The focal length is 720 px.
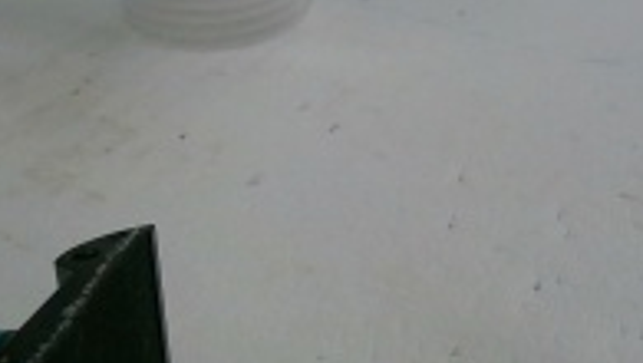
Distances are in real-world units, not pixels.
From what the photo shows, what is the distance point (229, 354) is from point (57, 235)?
6.0 centimetres

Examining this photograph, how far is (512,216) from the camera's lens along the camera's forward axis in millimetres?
181

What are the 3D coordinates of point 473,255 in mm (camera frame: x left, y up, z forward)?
(-37, -18, 170)

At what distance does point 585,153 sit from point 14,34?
0.662 ft

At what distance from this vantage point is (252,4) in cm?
24.8

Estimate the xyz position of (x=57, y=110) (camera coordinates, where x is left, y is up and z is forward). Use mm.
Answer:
(81, 21, 227)

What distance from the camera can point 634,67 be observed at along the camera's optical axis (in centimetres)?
23.4

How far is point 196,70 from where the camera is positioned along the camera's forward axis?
0.796ft

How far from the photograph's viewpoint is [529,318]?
0.506ft

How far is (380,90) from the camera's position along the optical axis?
0.752 feet

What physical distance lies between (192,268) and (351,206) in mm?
44

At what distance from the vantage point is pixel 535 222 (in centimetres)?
17.9

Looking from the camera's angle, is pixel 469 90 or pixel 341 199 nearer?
pixel 341 199

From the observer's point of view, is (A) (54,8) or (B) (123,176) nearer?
(B) (123,176)

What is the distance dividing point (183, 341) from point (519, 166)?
0.102 meters

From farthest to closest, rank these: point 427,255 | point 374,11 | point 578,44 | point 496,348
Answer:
point 374,11 > point 578,44 > point 427,255 > point 496,348

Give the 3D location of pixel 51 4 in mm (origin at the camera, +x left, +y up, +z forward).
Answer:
(104, 67, 286)

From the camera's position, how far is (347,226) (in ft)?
0.591

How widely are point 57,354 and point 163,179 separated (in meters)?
0.129

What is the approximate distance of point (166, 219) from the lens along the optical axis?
0.185 meters

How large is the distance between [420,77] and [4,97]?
13.3cm

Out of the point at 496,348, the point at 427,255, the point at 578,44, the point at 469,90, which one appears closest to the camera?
the point at 496,348

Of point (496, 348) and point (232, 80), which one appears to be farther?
point (232, 80)
